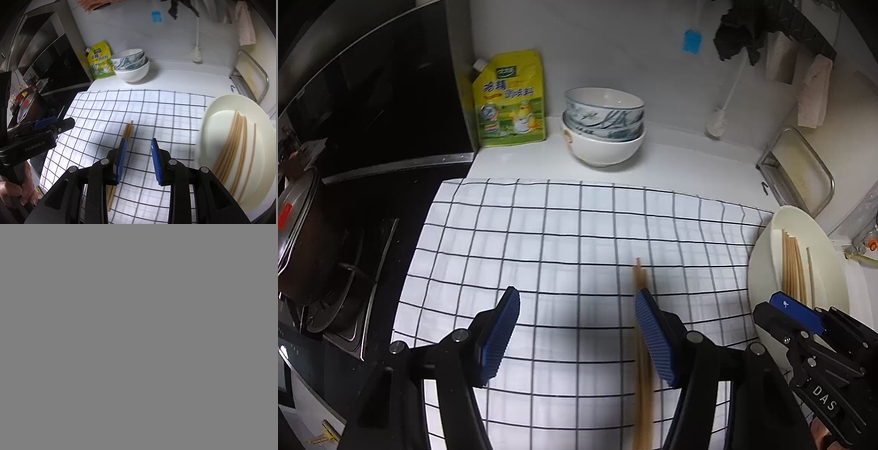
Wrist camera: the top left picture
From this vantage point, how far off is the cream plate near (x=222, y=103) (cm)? 20.8 centimeters
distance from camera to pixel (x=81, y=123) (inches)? 13.2 inches
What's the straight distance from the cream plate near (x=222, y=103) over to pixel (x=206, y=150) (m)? 0.128 meters
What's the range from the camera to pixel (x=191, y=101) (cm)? 27.9 centimeters
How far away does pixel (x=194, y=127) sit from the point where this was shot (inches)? 9.8 inches
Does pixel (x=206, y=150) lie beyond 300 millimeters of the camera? nope
